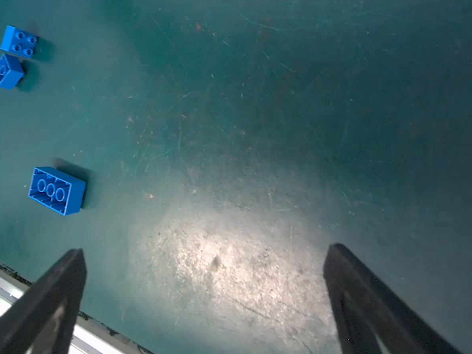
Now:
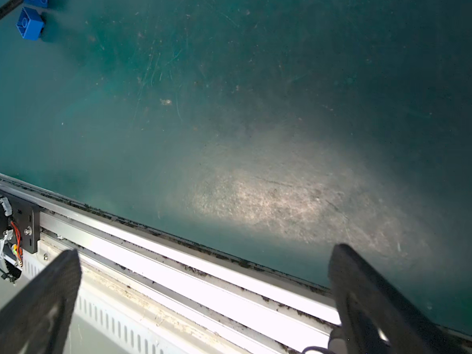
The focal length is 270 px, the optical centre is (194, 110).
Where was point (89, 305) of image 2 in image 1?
out of view
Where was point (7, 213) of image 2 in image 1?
out of view
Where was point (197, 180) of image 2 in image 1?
[171, 288]
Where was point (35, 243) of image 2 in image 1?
out of view
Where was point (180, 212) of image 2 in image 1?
[148, 319]
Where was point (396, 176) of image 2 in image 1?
hidden
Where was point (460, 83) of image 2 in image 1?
[429, 256]
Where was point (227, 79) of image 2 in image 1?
[215, 190]
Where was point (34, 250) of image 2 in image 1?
out of view
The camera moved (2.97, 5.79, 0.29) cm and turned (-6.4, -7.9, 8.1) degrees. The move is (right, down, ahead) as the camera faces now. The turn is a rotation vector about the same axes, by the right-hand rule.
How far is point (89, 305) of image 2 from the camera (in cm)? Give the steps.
In image 1: out of view, so can't triangulate
Depth by eye ≈ 34.0 cm
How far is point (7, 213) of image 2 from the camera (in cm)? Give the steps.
In image 1: out of view, so can't triangulate
Depth by eye ≈ 42.8 cm
